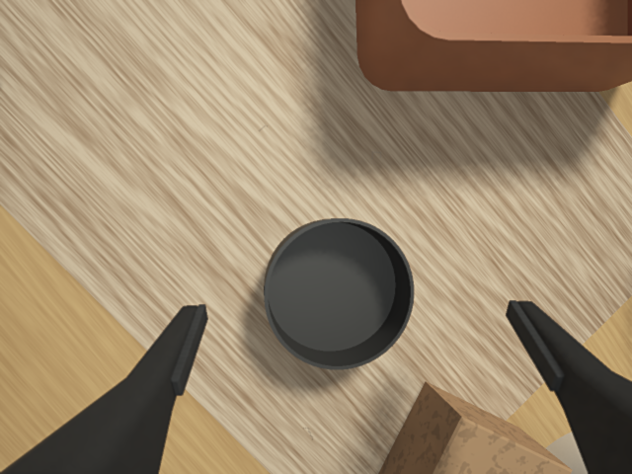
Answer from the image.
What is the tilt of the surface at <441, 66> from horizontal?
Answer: about 90°
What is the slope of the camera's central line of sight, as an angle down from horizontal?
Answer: about 82°
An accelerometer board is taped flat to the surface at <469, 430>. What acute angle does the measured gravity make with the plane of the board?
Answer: about 89°
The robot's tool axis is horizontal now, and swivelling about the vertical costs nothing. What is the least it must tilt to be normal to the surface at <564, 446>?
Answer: about 5°
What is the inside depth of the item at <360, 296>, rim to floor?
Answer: about 1.7 cm
